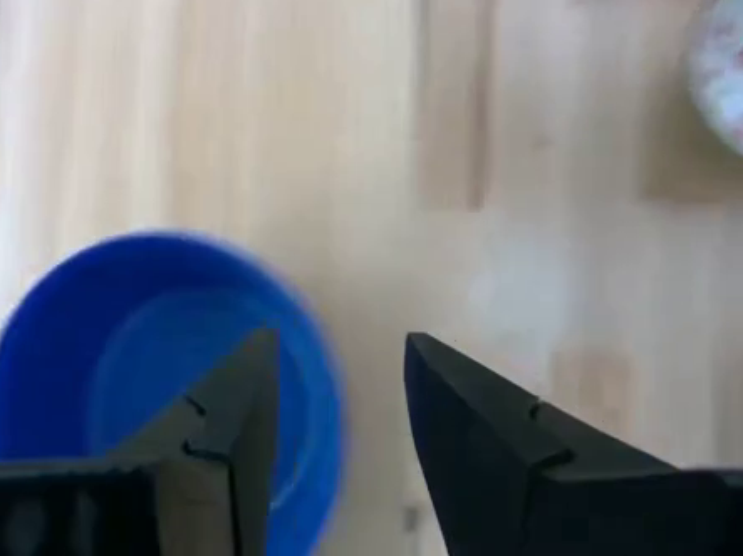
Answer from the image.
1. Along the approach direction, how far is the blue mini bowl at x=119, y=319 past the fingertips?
10 cm
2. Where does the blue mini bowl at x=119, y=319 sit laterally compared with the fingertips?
Left 8 cm
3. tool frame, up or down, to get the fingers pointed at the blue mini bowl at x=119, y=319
Down
